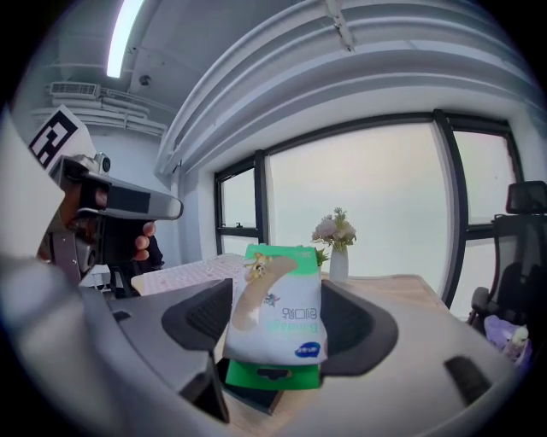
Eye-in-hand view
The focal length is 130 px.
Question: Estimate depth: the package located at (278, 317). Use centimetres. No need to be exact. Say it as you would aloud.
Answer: eight centimetres

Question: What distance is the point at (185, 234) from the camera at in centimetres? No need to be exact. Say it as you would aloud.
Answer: two hundred three centimetres

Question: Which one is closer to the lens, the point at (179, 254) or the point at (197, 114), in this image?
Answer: the point at (197, 114)

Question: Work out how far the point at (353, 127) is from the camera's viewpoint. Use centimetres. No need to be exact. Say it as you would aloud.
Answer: eighty-one centimetres

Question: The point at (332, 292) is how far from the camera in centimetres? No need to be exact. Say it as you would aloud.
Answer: seven centimetres

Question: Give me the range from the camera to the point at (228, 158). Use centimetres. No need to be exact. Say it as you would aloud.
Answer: one hundred forty-five centimetres

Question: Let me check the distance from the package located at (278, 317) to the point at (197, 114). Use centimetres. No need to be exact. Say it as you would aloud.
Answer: one hundred fifty-six centimetres

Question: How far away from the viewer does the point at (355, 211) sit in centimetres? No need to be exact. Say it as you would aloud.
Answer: eighty-nine centimetres

